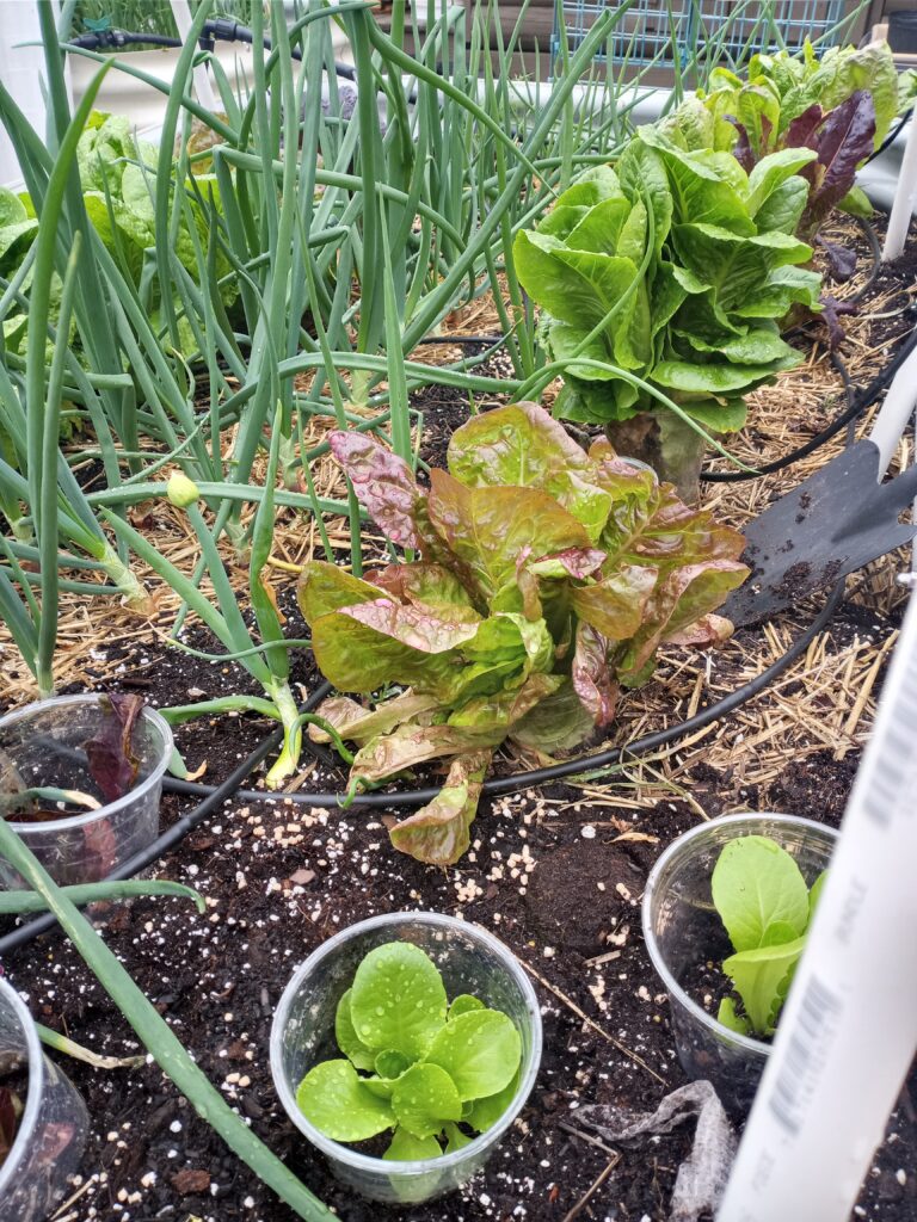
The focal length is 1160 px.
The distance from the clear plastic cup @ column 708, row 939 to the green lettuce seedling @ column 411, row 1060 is 137 mm.
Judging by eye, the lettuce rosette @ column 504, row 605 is 512 mm from the camera.
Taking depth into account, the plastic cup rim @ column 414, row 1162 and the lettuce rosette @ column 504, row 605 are 227 mm apart.
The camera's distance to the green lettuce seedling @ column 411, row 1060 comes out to 443 mm.
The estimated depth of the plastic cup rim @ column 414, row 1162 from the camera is 385 mm.
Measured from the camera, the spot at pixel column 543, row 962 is 486 mm away.
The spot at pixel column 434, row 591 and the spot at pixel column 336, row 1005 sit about 188 mm from each other.
